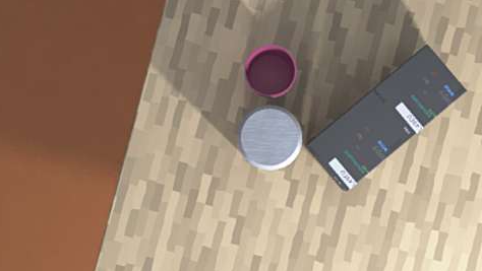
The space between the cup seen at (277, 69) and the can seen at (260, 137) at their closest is 1.4 centimetres.
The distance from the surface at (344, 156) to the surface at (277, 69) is 13.9 centimetres.
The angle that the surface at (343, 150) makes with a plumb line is 90 degrees.
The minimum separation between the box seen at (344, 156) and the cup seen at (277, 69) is 5.9 centimetres.
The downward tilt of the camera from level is 87 degrees.
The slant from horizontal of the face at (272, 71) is 0 degrees.
